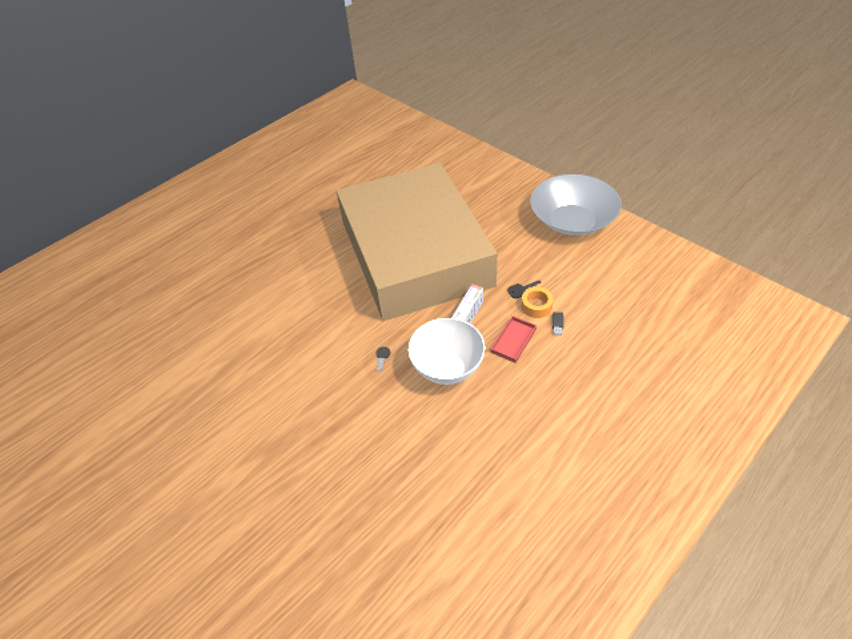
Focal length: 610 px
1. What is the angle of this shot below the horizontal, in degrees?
50
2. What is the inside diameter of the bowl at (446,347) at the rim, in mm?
103
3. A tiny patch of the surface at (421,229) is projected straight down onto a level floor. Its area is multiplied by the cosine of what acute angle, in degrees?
0
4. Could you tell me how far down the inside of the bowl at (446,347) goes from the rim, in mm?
49
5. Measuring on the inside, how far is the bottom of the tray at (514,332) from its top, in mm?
8
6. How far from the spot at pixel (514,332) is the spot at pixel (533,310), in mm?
44
